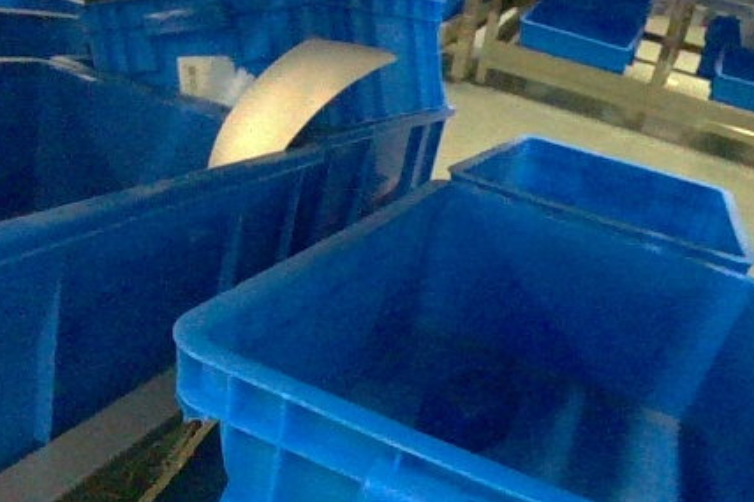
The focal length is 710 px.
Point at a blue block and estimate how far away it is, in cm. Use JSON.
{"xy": [682, 215], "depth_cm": 102.8}
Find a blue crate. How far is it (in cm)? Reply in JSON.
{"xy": [483, 381], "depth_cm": 57.5}
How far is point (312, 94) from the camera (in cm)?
66.1
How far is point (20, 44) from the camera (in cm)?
97.1
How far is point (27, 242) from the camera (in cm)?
36.4
